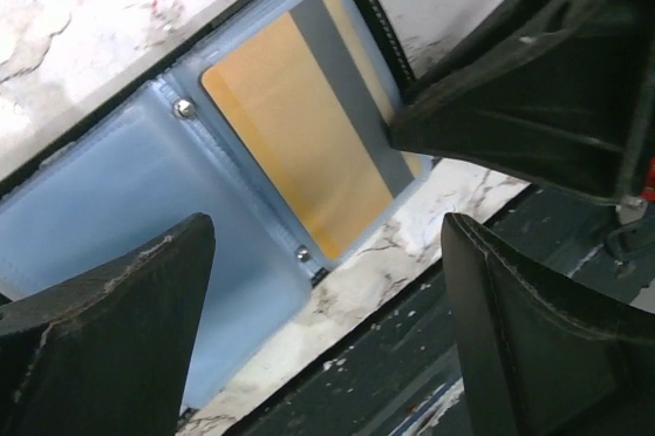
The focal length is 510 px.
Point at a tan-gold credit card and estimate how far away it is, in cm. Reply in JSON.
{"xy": [295, 90], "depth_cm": 16.9}
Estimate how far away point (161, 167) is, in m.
0.153
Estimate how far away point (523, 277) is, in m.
0.094
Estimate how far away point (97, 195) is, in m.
0.146
